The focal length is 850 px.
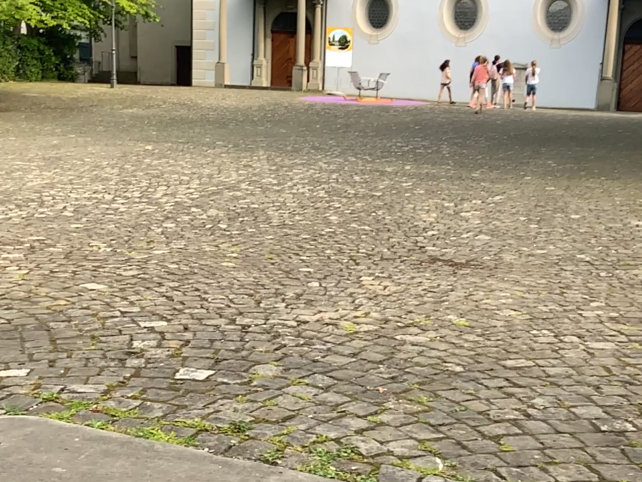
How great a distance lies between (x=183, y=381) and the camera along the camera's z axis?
233 cm

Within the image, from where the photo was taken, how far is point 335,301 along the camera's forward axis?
3517 mm

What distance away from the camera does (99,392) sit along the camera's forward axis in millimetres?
2220

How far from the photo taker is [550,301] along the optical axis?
11.9 feet

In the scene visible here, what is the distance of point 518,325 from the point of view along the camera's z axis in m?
3.16

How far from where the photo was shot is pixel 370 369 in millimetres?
2497

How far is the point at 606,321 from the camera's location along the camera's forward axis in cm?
325

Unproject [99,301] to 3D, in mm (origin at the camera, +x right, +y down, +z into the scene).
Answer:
(-864, 237, 3344)

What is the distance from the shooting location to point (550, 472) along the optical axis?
1740 millimetres

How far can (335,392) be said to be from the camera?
7.37 feet

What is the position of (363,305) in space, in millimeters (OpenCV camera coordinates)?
(171, 263, 3448)

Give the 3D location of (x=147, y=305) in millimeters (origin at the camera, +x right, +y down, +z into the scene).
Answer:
(-672, 251, 3314)
